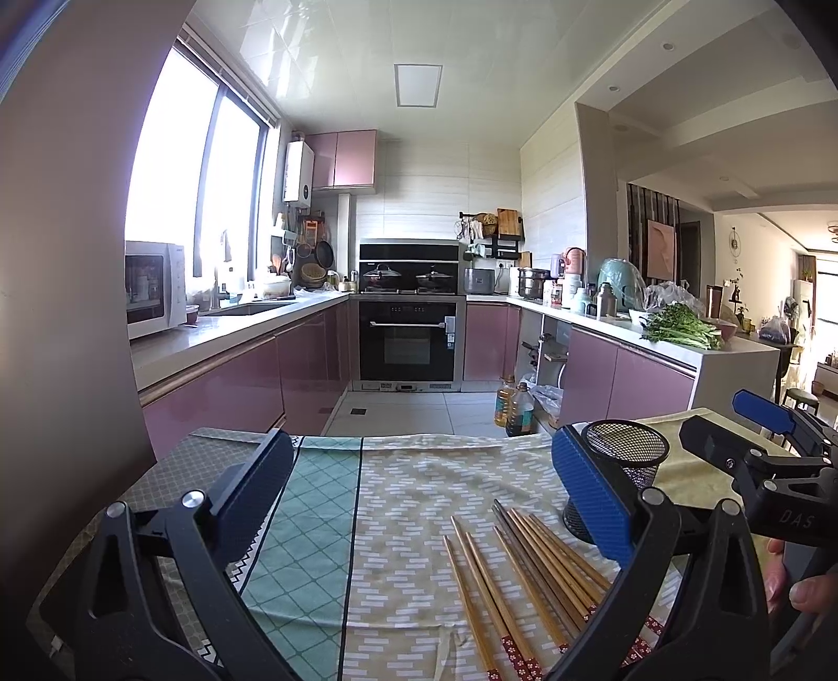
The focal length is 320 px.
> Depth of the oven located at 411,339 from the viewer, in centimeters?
242.0 cm.
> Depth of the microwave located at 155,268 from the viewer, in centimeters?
60.3 cm.
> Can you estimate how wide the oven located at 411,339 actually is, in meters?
0.803 m.
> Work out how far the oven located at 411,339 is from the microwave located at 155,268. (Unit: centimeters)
192.4 cm.
